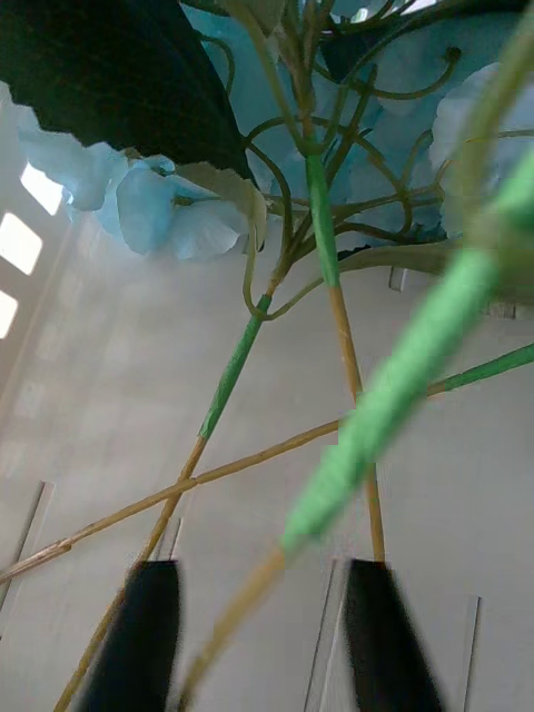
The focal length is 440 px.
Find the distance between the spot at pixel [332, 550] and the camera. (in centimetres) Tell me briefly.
The spot at pixel [332, 550] is at a depth of 15.4 centimetres.

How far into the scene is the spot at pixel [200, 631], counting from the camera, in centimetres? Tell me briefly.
In camera coordinates, the spot at pixel [200, 631] has a depth of 14.8 centimetres.

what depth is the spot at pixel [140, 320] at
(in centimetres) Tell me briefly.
In camera coordinates, the spot at pixel [140, 320] has a depth of 17.5 centimetres.

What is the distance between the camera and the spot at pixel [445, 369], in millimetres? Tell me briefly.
The spot at pixel [445, 369] is at a depth of 169 millimetres.

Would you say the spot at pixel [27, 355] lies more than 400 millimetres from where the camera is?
No.

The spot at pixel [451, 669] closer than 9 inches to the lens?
Yes.

